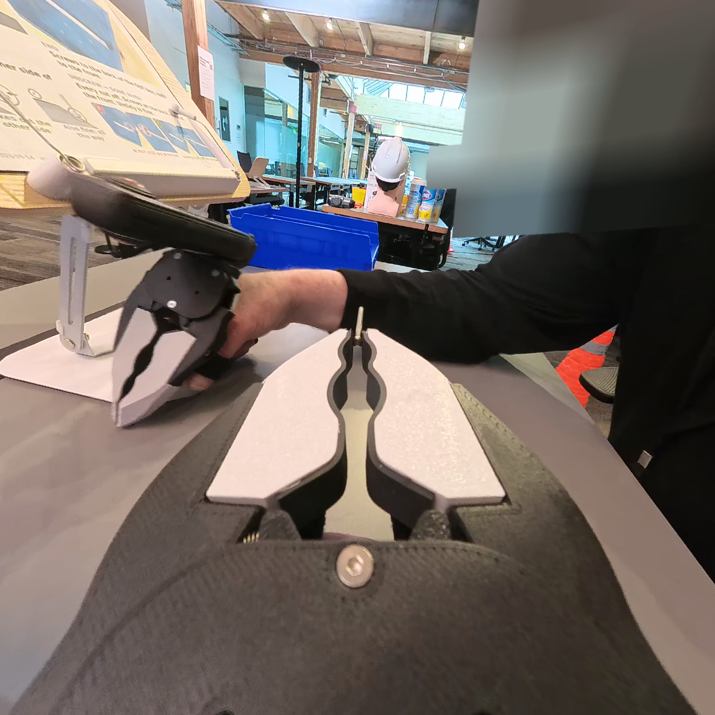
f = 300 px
From the viewpoint of this shot, is the document stand near <73, 294> under 0.1 m away? Return JSON.
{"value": false}
From the blue bin near <305, 240>, how far is the grey table near <58, 464>? In m, please. Return JSON.
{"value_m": 0.493}
Compute the depth of the grey table near <58, 464> in camera coordinates. In m, please. Return JSON.
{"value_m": 0.206}
